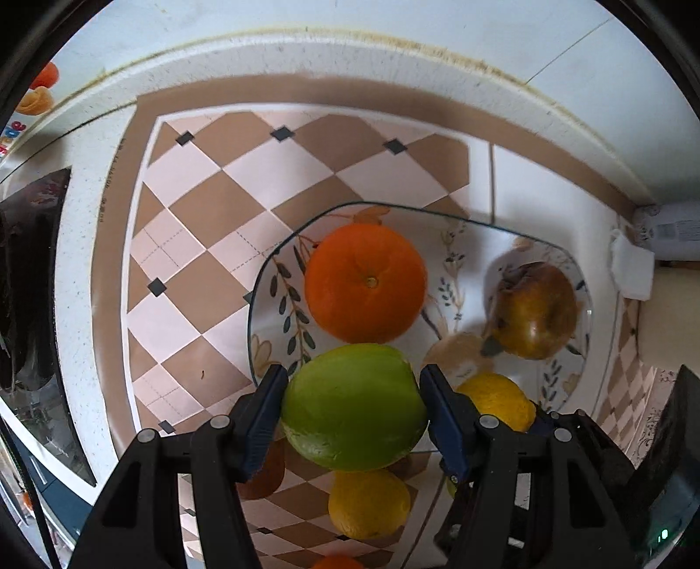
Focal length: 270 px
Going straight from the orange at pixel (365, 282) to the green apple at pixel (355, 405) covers 55 mm.
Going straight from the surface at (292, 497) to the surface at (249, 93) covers 346 mm.
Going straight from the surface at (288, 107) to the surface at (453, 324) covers 204 mm.
